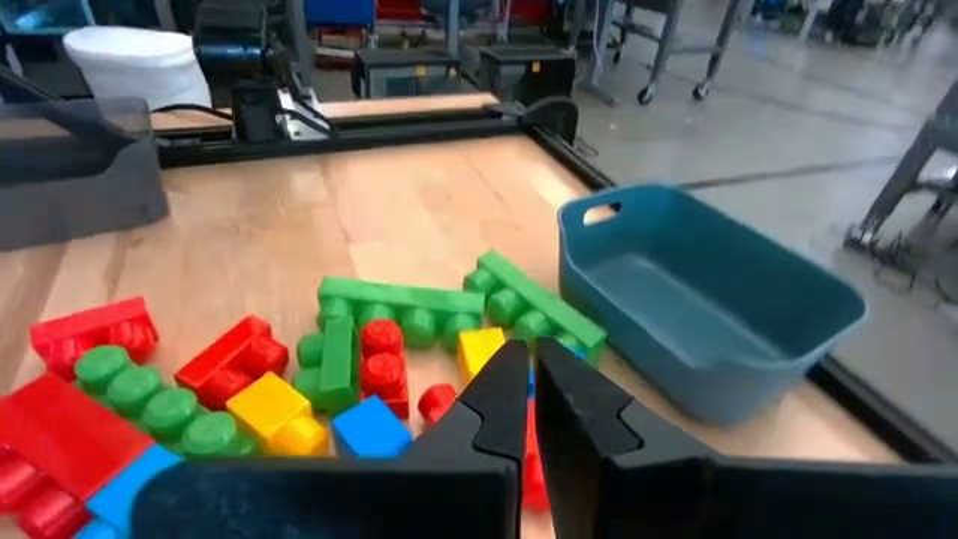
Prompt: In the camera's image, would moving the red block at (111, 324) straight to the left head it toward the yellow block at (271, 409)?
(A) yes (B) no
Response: (B) no

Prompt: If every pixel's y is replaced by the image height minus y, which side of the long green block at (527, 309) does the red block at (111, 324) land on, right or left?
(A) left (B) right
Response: (A) left

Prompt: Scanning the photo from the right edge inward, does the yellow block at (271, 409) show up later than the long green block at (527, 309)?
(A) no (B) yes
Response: (B) yes

